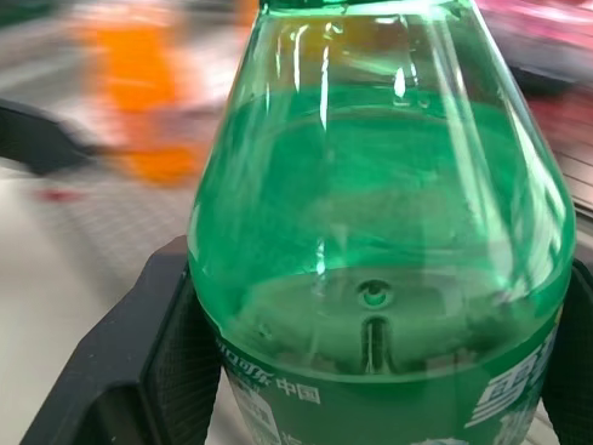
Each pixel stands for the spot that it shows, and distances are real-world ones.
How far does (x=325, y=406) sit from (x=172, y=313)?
2.4 centimetres

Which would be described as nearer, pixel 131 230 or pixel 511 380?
pixel 511 380

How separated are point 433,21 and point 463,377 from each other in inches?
1.81

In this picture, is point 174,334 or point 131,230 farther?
point 131,230

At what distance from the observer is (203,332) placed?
0.243 feet

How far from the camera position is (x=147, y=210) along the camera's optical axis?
1.107ft

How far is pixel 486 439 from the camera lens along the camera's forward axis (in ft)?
0.215

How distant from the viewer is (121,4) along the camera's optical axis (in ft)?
0.965

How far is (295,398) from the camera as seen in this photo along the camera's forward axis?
62 mm

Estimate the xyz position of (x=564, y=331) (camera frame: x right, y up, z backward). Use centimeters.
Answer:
(4.1, -1.7, -7.2)

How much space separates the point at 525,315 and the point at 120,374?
51 millimetres

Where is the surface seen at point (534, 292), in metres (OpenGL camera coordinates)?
(0.030, -0.009, -0.060)

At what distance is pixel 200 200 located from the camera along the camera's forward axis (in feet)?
0.234

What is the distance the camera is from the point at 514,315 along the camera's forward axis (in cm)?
5.9

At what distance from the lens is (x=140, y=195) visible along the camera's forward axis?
1.149 ft

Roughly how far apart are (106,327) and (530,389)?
5.9 cm

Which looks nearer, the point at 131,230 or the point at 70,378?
the point at 70,378

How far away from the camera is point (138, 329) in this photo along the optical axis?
65mm

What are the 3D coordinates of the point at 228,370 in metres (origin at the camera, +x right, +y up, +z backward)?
(-0.010, -0.022, -0.072)
